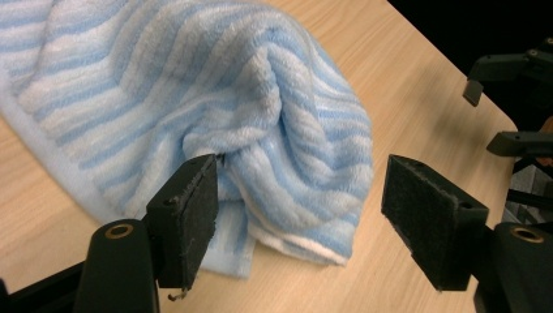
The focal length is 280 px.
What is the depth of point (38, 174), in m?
0.156
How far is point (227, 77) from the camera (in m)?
0.165
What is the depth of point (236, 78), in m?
0.161
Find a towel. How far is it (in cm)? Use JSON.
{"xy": [196, 85], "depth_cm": 17.5}
